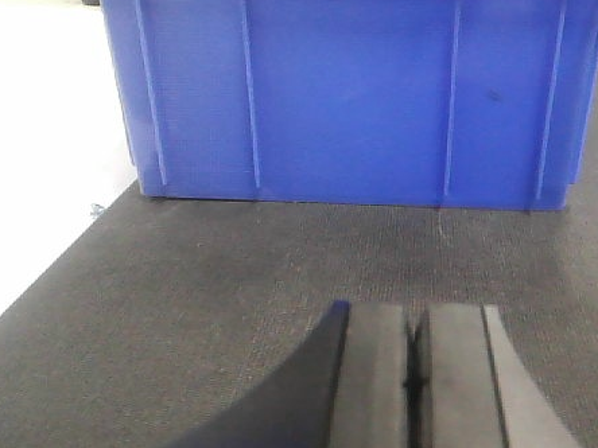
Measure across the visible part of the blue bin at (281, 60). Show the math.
Actual span ≈ 32.2 cm
Edge pixels: (111, 55), (597, 71)
Span in the image = √((597 − 111)² + (71 − 55)²) = 486 px
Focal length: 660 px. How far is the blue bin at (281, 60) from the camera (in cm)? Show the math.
Depth = focal length × actual span ÷ span in the image = 660 × 32.2 ÷ 486 = 43.7 cm
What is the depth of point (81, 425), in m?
0.28
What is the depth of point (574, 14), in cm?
42.6
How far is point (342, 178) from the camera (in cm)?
48.0
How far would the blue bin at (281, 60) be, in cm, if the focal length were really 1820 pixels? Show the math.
Depth = focal length × actual span ÷ span in the image = 1820 × 32.2 ÷ 486 = 120.6 cm
